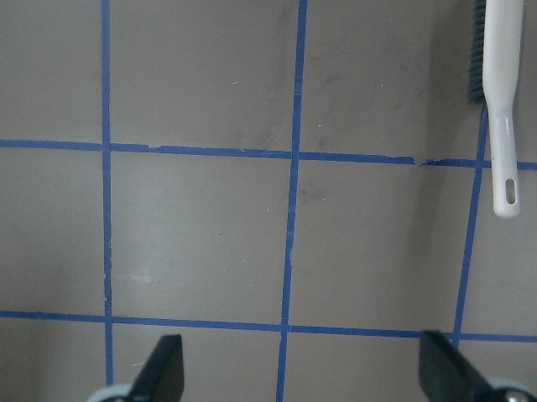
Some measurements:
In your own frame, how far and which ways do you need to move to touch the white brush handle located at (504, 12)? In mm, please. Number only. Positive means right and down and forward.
[239, -235, 287]
